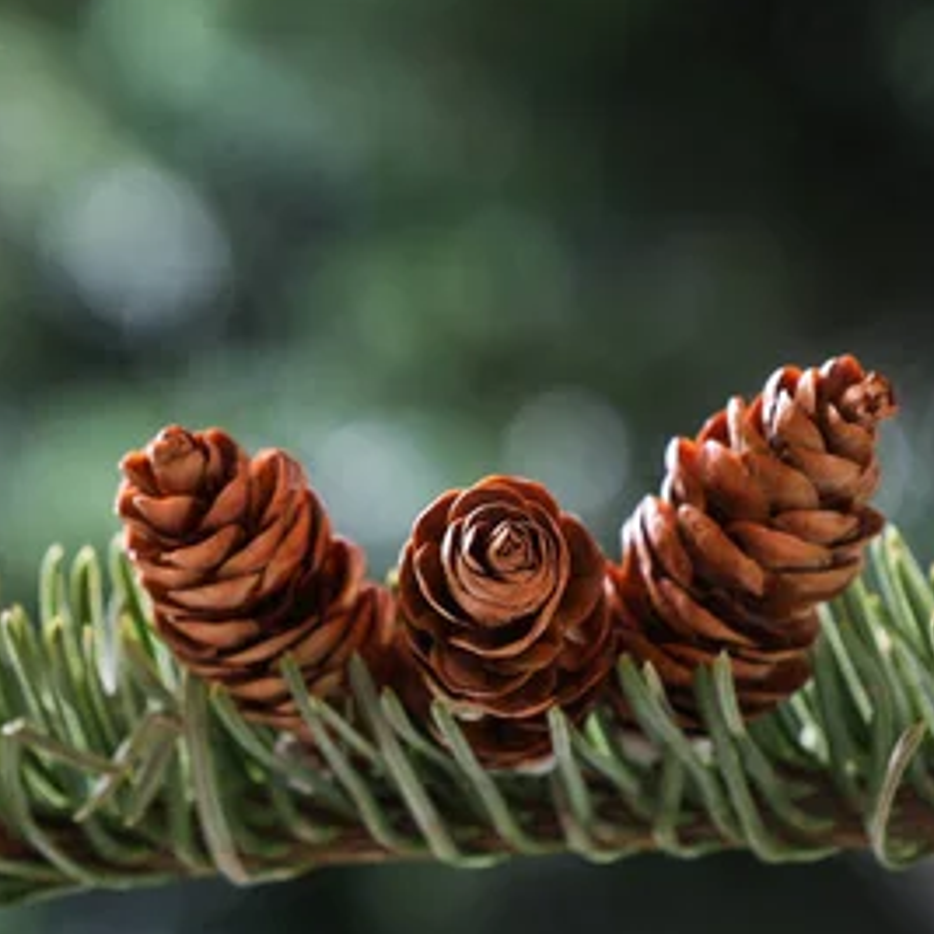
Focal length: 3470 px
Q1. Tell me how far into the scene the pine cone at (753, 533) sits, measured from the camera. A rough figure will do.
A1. 10 inches

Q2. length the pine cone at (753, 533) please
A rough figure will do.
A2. 1 inch

